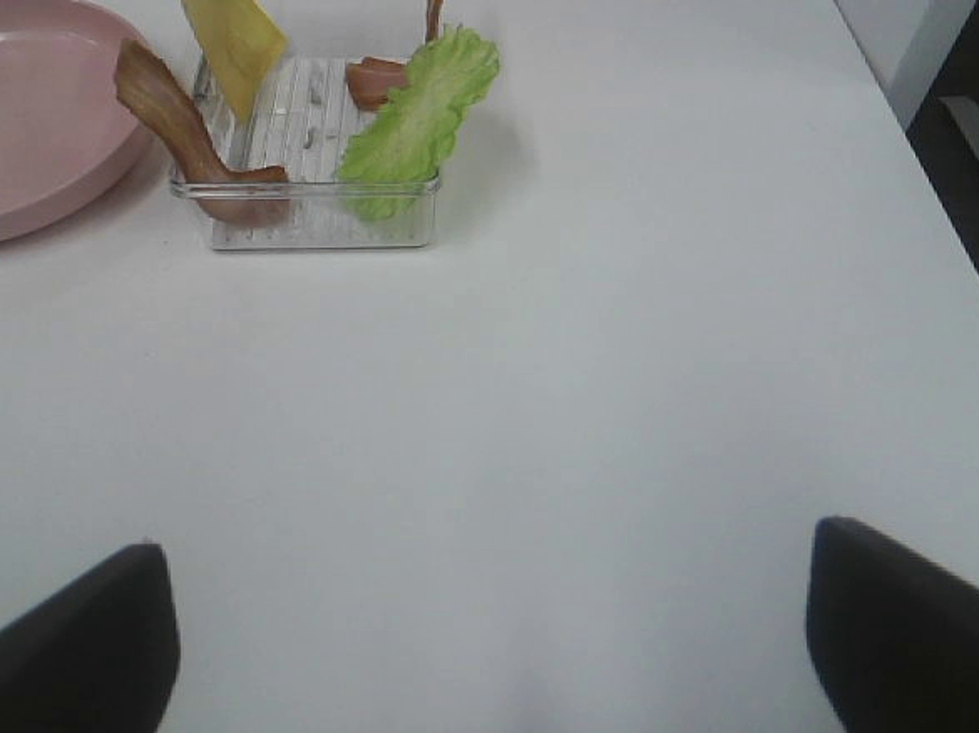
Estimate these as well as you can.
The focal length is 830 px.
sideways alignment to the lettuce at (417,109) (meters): left: 0.025
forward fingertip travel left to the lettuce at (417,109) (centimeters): 36.2
